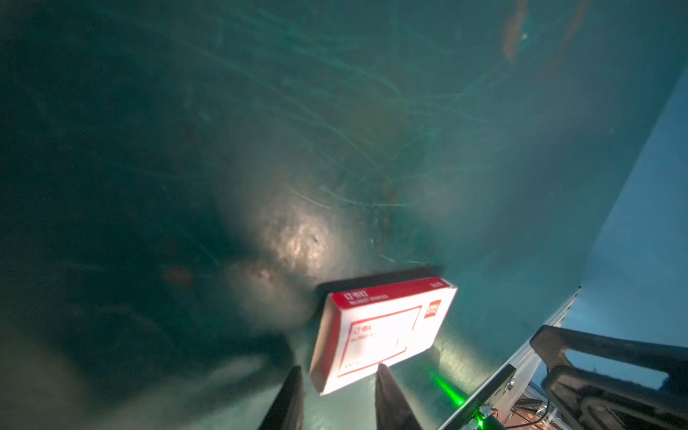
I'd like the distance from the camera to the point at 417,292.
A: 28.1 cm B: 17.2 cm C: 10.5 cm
C
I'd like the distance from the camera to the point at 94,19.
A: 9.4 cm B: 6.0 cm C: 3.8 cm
C
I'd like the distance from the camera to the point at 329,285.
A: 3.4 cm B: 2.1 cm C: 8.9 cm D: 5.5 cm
C
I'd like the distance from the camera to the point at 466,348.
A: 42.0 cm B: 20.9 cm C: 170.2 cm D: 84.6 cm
B
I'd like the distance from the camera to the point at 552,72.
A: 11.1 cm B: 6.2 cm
A
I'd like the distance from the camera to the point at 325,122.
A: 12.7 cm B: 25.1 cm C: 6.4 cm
C
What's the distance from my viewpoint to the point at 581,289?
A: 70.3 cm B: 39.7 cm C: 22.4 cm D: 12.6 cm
B
